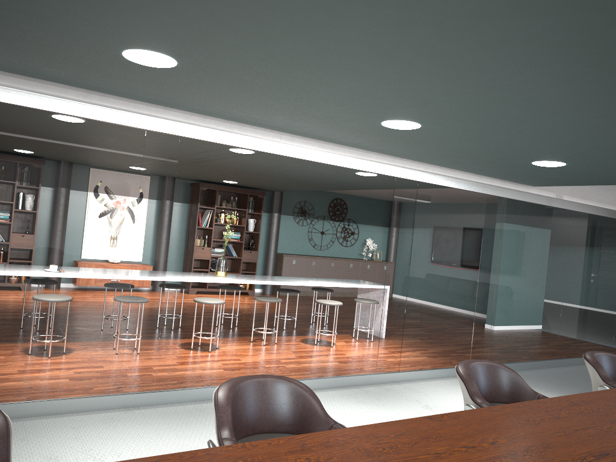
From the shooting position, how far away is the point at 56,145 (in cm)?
329

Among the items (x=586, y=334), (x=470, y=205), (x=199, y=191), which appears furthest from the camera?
(x=199, y=191)

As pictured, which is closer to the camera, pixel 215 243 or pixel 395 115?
pixel 395 115

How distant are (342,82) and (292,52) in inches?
16.9

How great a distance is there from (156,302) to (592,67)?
293cm

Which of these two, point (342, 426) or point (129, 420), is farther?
point (129, 420)

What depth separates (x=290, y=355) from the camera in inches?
219

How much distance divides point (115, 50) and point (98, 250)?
148 centimetres

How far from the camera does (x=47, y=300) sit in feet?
10.9

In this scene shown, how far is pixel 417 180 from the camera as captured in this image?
4941 millimetres

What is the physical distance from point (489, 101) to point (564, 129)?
69 centimetres

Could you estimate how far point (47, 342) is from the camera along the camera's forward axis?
332cm

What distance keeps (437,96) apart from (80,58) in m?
1.76

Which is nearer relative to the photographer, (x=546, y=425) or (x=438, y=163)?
(x=546, y=425)

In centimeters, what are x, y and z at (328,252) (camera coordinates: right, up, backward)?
(44, -47, -1163)

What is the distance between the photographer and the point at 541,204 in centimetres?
600

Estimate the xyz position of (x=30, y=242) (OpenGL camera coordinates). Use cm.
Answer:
(-168, -7, -324)

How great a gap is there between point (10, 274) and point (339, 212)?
893 cm

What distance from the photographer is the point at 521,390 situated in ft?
8.35

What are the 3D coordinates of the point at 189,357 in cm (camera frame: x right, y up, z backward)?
(-113, -121, -508)

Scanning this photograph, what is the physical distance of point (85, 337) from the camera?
3443mm

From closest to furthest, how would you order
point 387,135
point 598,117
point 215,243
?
point 598,117
point 387,135
point 215,243

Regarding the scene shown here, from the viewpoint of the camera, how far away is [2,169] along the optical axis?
10.3ft
